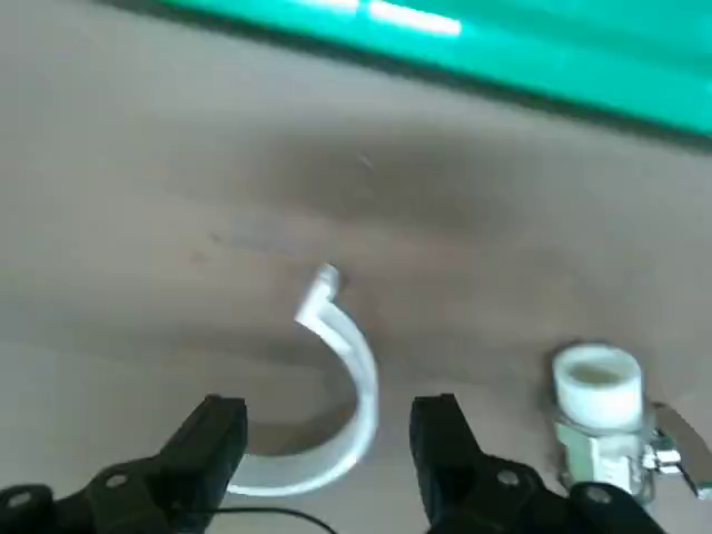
With the spot at (x=394, y=76) as zero, what's the depth of the smaller clamp located at (x=366, y=389)?
(1) 70 mm (2) 117 mm (3) 42 mm
(3) 42 mm
The smaller clamp located at (x=366, y=389) is how far from the spot at (x=491, y=272)?
(1) 78 mm (2) 36 mm
(1) 78 mm
Does the spot at (x=471, y=217) appear closer to the camera than the spot at (x=695, y=423) in this picture?
(1) No (2) Yes
(2) Yes
Camera distance of the spot at (x=1, y=171)?
(1) 256 mm (2) 179 mm
(2) 179 mm
